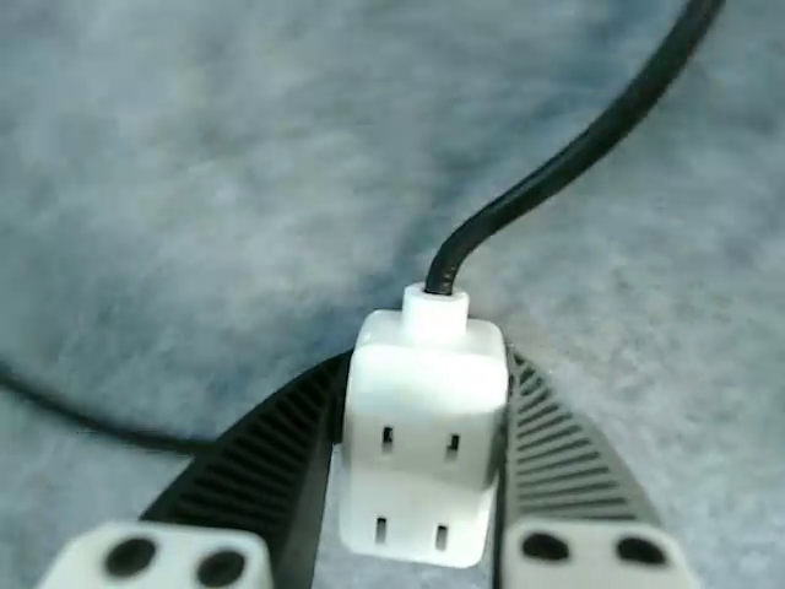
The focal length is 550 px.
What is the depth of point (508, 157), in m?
0.115
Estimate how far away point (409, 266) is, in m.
0.126
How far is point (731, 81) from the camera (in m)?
0.109
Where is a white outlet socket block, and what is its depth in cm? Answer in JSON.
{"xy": [423, 431], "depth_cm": 11.2}
